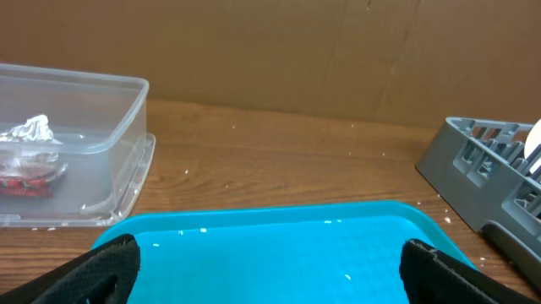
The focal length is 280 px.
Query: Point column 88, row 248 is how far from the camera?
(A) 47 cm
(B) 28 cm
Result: (B) 28 cm
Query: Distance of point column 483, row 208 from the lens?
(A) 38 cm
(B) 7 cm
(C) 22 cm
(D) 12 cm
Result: (A) 38 cm
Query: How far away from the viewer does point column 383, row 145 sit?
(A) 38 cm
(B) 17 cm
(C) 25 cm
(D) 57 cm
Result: (D) 57 cm
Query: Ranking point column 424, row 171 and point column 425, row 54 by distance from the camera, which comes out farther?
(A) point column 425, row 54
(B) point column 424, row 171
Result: (A) point column 425, row 54
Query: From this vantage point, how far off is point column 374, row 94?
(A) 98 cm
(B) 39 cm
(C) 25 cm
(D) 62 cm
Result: (D) 62 cm
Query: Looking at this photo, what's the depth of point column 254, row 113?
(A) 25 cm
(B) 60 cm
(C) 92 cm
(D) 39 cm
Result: (B) 60 cm
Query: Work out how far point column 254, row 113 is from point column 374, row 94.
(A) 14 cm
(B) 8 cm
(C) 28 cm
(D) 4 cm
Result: (C) 28 cm
